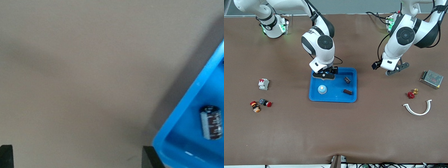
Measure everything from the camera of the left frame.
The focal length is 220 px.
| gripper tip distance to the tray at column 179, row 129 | 26.1 centimetres |
